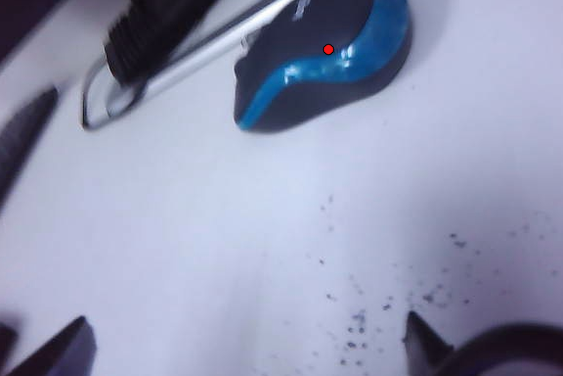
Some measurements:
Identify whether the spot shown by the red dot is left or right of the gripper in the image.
right
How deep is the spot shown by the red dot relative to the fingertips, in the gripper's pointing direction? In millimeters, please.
112
